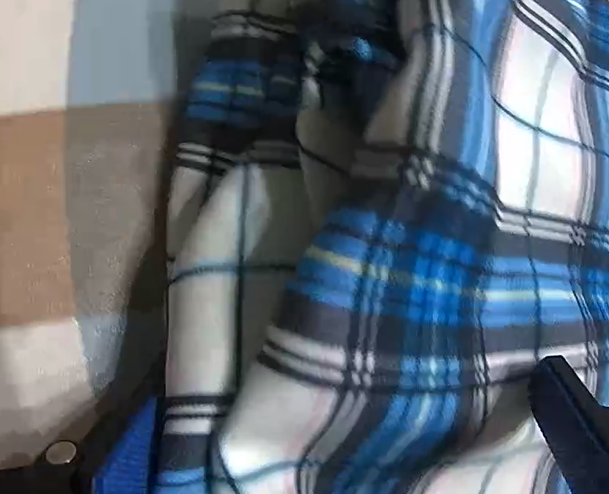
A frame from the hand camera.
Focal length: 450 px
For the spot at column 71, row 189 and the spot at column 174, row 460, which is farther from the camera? spot at column 71, row 189
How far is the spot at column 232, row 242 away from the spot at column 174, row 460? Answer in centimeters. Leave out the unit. 4.8
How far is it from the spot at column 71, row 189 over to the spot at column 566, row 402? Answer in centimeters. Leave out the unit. 13.4
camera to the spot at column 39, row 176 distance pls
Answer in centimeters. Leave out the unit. 10.8
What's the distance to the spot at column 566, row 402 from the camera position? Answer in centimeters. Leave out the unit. 8.2
